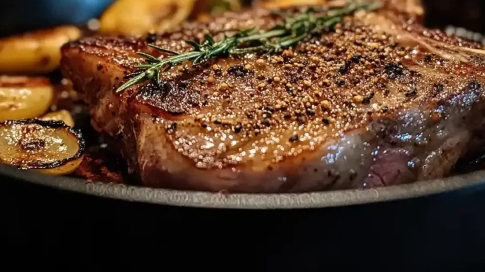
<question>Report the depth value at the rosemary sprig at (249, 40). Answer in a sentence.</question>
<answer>I'd estimate 43.3 cm.</answer>
